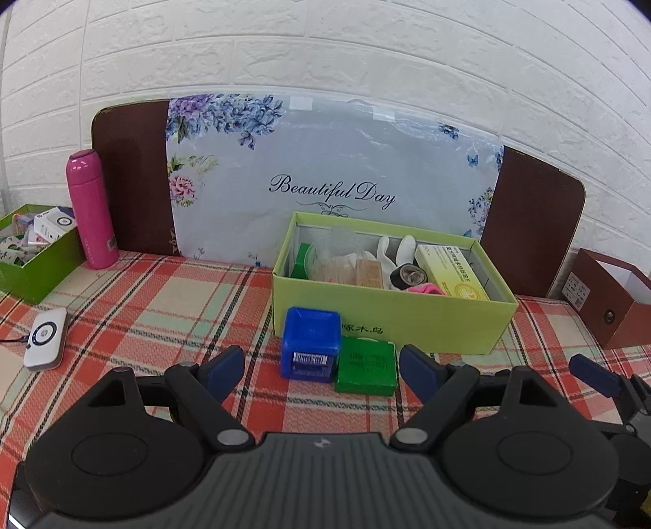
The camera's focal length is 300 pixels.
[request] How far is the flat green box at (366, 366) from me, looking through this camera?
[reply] 0.299 metres
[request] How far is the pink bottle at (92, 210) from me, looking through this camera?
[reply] 0.365 metres
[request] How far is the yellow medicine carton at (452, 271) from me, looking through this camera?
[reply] 0.364 metres
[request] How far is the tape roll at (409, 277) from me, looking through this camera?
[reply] 0.358 metres
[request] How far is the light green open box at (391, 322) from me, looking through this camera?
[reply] 0.317 metres
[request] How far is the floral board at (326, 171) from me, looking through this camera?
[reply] 0.391 metres
